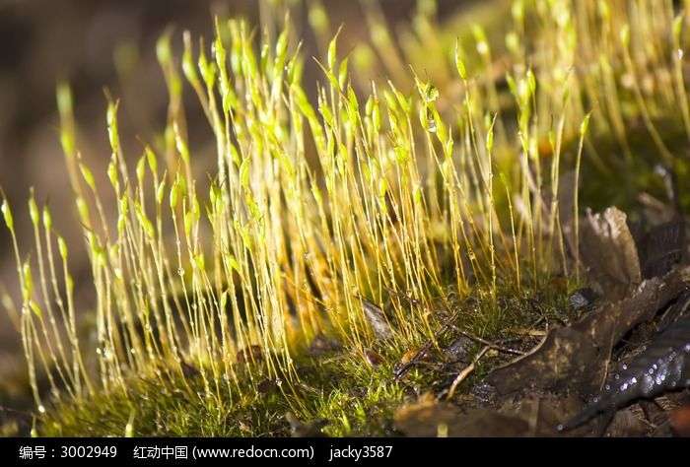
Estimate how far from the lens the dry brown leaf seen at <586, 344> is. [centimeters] around 11.3 cm
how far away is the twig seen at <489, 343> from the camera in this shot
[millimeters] around 117 mm
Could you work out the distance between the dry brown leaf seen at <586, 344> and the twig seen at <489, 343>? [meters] around 0.011 m
